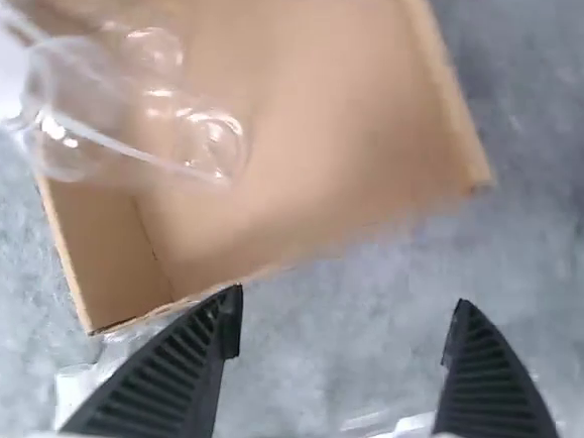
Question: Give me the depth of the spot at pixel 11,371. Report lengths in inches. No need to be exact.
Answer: 10 in

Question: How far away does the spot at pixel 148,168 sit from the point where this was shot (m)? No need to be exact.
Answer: 0.23 m

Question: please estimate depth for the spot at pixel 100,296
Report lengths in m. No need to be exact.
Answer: 0.18 m

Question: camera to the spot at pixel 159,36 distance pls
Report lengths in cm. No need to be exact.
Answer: 23 cm

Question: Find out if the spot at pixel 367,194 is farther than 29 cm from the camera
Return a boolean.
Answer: false

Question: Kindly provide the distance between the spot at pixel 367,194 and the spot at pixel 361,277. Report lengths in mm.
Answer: 35 mm

